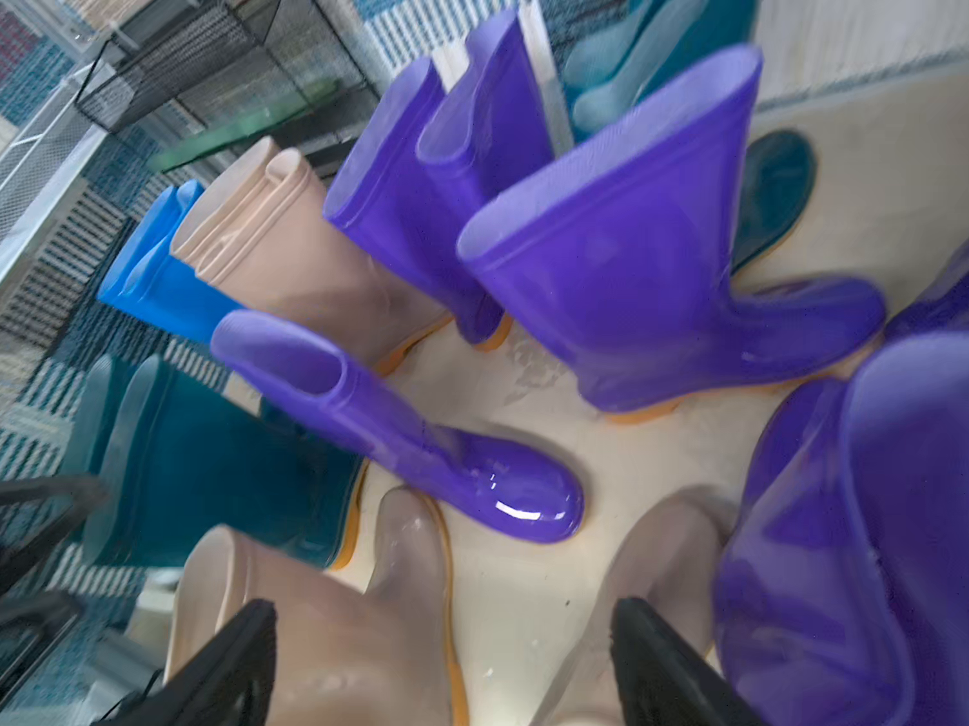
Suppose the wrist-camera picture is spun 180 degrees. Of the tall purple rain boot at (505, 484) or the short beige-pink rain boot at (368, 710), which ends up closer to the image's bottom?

The tall purple rain boot.

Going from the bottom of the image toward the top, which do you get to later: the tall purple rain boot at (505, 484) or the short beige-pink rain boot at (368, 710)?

The tall purple rain boot.

